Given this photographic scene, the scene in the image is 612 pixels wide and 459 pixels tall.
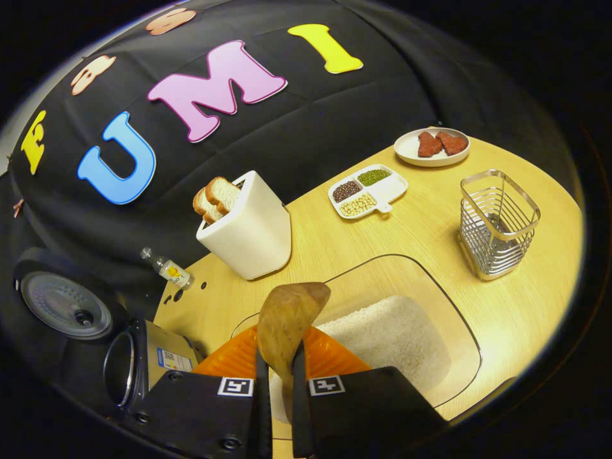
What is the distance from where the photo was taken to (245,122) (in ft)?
1.621

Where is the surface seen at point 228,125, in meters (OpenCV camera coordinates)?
(-0.210, -0.343, 0.485)

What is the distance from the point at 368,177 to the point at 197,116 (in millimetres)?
501

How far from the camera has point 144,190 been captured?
19.38 inches

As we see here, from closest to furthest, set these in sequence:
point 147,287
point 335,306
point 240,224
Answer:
point 335,306 → point 240,224 → point 147,287

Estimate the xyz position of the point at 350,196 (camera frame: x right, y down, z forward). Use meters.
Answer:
(0.099, -0.082, 0.433)

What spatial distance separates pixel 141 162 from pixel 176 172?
0.137 m

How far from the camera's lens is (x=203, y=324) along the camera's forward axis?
369mm

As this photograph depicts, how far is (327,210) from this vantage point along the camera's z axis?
1.495 ft

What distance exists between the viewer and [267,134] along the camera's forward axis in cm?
53.1

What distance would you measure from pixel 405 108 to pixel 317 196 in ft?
1.817

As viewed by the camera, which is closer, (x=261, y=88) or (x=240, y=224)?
(x=240, y=224)

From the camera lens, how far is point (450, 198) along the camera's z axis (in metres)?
0.283

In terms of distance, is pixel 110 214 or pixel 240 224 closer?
pixel 240 224

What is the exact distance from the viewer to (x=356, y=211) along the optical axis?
377 mm

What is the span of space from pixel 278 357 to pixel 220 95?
652 mm

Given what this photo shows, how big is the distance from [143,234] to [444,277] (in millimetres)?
814

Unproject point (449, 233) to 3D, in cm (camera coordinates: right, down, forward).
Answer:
(21.2, 0.4, 24.6)

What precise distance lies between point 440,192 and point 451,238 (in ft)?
0.375

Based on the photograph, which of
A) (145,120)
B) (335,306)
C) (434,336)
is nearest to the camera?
(434,336)

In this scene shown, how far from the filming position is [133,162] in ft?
1.427

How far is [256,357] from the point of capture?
0.084 m

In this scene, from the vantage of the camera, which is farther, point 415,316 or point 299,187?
point 299,187
